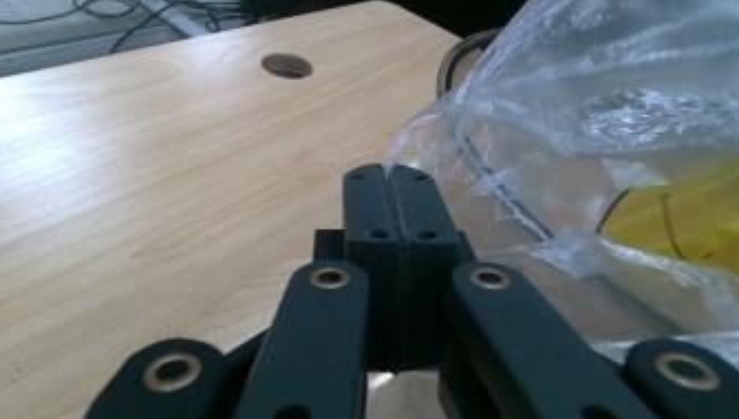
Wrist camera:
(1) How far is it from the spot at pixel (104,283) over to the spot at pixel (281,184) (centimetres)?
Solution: 13
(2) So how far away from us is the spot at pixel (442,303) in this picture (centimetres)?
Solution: 9
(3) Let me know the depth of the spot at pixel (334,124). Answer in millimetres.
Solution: 398
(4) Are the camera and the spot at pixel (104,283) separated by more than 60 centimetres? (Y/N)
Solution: N
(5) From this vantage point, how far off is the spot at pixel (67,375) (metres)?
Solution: 0.20
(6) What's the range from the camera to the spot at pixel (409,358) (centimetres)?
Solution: 9
